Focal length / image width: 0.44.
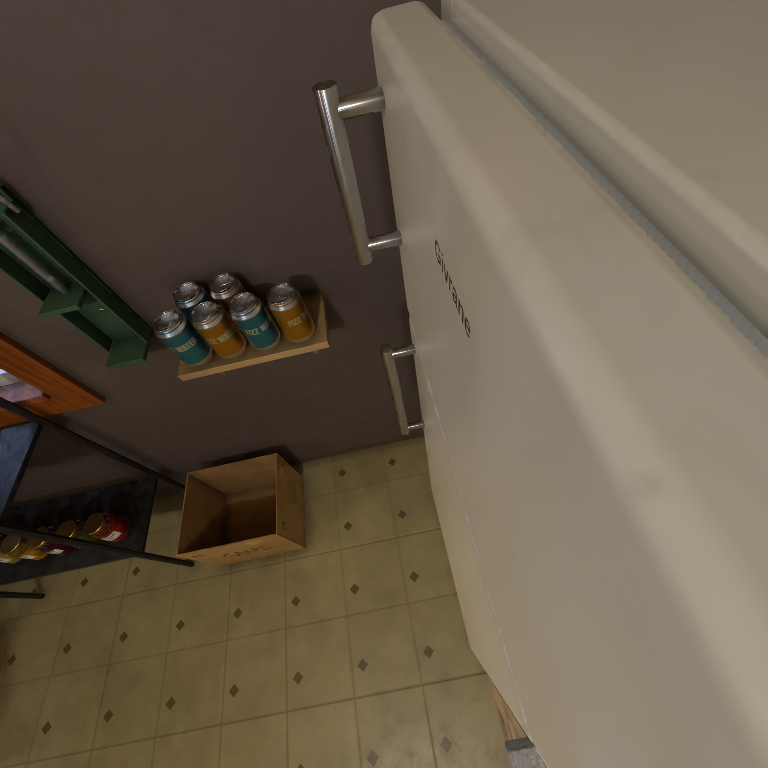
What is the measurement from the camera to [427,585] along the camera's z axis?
133.1 centimetres

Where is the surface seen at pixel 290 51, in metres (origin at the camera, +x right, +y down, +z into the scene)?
(-0.131, -0.467, 0.505)

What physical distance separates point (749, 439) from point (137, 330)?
3.221 feet

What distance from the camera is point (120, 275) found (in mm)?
741

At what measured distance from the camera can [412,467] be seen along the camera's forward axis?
1578mm

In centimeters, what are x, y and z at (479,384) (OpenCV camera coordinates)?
(5.4, 0.0, 20.4)

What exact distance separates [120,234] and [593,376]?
2.769ft

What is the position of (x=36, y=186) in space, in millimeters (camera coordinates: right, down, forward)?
(-568, -323, 587)

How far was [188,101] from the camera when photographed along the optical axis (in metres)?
0.531

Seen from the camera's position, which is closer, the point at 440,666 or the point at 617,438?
the point at 617,438

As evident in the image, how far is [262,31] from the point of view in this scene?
0.484 metres

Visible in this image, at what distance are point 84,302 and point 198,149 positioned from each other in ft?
1.430

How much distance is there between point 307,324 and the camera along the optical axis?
75.1cm

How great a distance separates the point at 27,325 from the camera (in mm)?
803

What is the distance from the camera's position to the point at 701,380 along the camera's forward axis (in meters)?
0.088

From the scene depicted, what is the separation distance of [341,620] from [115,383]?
1.095 meters

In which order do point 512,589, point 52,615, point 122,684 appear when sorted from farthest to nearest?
1. point 52,615
2. point 122,684
3. point 512,589

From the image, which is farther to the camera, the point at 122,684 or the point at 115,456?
the point at 122,684

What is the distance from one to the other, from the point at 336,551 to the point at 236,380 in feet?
2.655

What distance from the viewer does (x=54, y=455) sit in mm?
1263

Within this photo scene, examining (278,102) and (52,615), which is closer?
(278,102)

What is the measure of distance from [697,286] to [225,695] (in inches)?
67.46

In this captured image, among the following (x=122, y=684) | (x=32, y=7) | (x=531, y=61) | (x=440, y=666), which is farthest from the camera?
(x=122, y=684)
